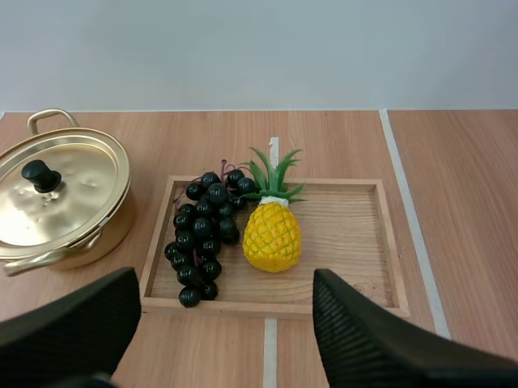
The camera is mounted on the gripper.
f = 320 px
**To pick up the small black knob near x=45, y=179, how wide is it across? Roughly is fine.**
The small black knob near x=45, y=179: about 2 cm.

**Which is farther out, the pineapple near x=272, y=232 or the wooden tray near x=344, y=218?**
The wooden tray is farther.

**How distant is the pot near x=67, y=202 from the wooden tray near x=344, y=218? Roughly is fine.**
I get 30 cm.

